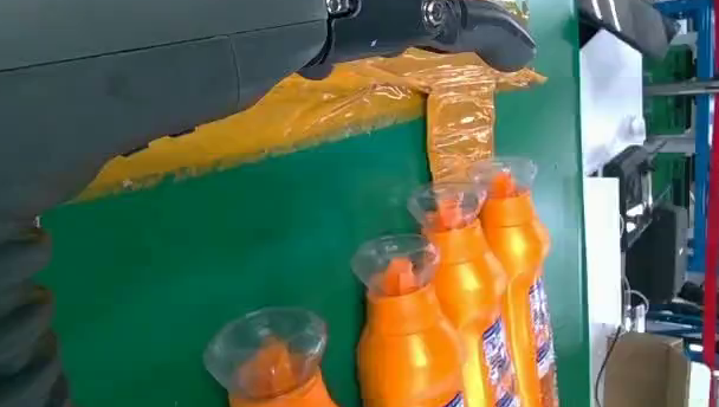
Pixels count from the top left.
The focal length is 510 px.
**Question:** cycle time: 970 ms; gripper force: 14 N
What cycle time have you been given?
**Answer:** 970 ms

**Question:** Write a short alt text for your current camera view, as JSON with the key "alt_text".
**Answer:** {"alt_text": "Four orange bottles with clear cups over their tops on a green surface, beside a dark gripper and strips of yellow-brown tape"}

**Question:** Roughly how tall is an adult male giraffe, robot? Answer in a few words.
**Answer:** About 5 to 5.5 metres

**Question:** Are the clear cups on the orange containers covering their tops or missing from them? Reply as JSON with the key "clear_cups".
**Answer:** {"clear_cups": "covering their tops"}

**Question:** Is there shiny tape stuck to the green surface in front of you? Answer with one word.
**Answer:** Yes

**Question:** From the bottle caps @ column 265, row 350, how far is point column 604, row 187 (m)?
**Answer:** About 0.670 m apart.

